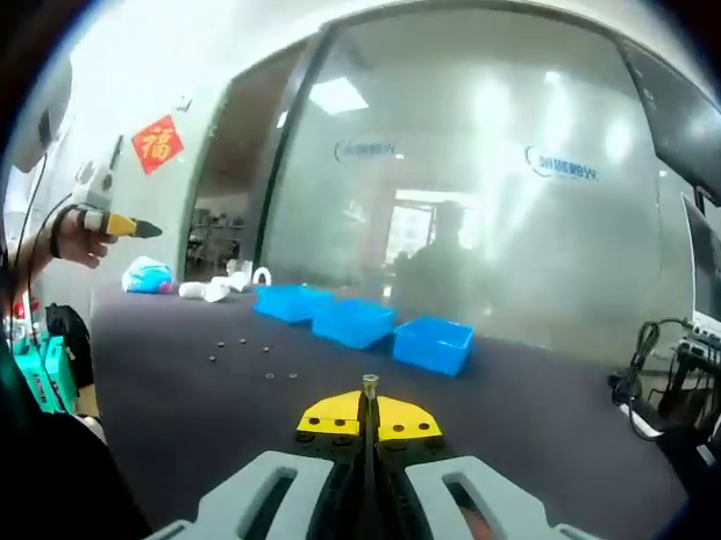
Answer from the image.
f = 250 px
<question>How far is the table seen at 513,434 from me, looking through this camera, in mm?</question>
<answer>176</answer>
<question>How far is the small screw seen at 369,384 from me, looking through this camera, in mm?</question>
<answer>111</answer>
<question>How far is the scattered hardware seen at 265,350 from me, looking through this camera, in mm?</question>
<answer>323</answer>
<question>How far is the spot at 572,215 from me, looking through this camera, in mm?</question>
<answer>474</answer>
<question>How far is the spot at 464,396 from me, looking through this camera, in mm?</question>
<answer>266</answer>
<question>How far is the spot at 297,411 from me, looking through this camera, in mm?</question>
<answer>203</answer>
